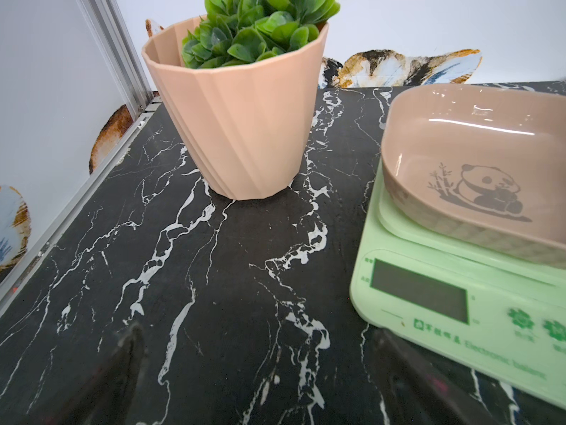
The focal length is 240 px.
Input: What is the depth value of the pink plant pot at column 239, row 121?
A: 92 millimetres
B: 55 millimetres
C: 152 millimetres
Output: C
Input: What is the depth value of the spot at pixel column 150, row 165?
A: 273 millimetres
B: 157 millimetres
Output: A
Input: What is the depth value of the spot at pixel column 376, row 246?
A: 175 millimetres
B: 324 millimetres
Output: A
Input: What is the depth value of the spot at pixel column 439, row 187?
A: 92 millimetres
B: 187 millimetres
C: 22 millimetres
D: 45 millimetres
Output: B
